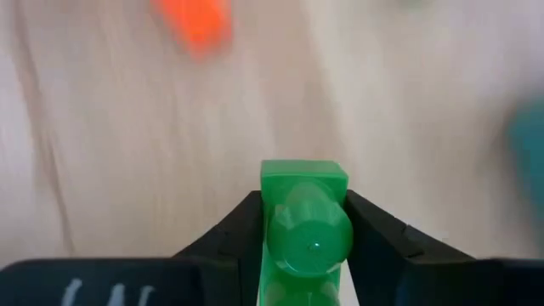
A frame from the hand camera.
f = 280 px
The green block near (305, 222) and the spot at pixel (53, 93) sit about 200 millimetres from each other.
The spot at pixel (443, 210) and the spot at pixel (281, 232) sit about 179 millimetres from each other.
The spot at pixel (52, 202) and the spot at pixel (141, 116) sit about 79 millimetres from each other.
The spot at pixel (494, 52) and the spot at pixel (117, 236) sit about 318 millimetres from each other.
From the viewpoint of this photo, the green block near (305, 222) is 77 millimetres away.
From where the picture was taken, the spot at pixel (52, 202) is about 178 millimetres away.
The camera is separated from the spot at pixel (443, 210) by 206 millimetres.
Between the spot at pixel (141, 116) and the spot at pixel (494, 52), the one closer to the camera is the spot at pixel (141, 116).
